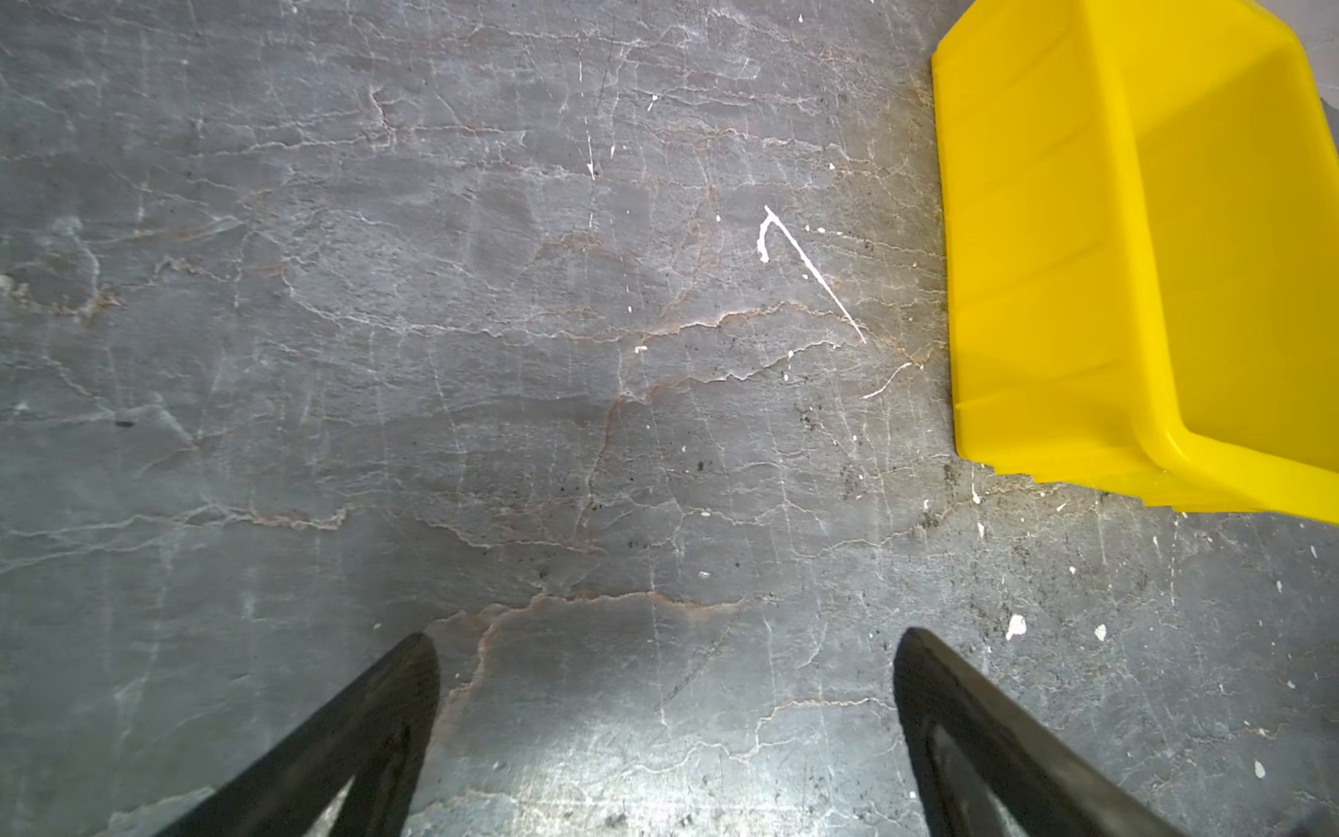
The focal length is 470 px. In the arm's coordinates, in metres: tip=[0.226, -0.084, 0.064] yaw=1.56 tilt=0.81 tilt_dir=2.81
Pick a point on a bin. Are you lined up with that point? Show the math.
Bin: pixel (1050, 252)
Spot straight below the gripper: (607, 634)
Offset right in the image ≈ 0.156 m
Offset up in the image ≈ 0.124 m
Image right, in the arm's axes = (cos(yaw), sin(yaw)) = (cos(1.56), sin(1.56)) = (0.011, 1.000)
Image up, in the arm's axes = (-sin(yaw), cos(yaw)) = (-1.000, 0.011)
Move = offset right × image right + offset up × image up = 0.156 × (0.011, 1.000) + 0.124 × (-1.000, 0.011) = (-0.122, 0.157) m
Goal = tip + move = (0.226, -0.084) + (-0.122, 0.157) = (0.104, 0.073) m
Length of the move = √((-0.122)² + 0.157²) = 0.199 m
Lined up (within 0.02 m)? 0.199 ≥ 0.02, so no
